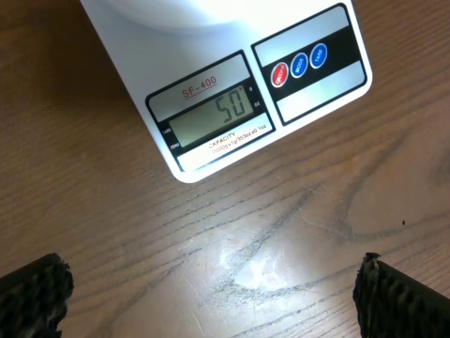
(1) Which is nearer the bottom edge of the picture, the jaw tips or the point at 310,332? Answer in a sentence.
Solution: The point at 310,332 is nearer the bottom of the picture than the jaw tips.
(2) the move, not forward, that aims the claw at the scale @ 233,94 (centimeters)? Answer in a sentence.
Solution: For a straight-on approach to the scale @ 233,94, shift the end effector 1.1 centimetres right and 3.1 centimetres up.
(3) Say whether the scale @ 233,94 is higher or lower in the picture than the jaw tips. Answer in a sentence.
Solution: The scale @ 233,94 is higher in the picture.
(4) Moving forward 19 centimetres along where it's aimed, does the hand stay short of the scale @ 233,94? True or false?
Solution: False.
